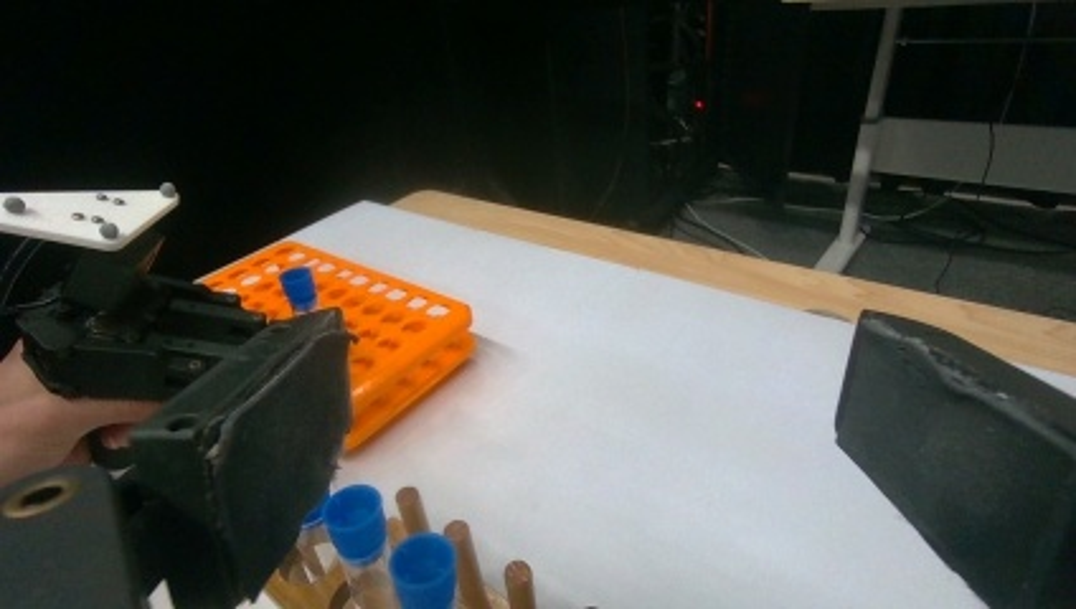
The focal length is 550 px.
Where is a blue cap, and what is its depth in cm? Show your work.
Location: (425, 556)
Edge pixels: (389, 570), (455, 570)
Span in the image = 455 - 389 = 66 px
Real span ~ 1.6 cm
Depth = focal length * real span / span in the image = 550 * 1.6 / 66 = 13.3 cm
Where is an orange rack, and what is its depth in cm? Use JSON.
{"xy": [409, 323], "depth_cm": 37.3}
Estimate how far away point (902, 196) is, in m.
1.874
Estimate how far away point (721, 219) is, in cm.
195.5
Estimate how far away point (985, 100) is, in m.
1.543
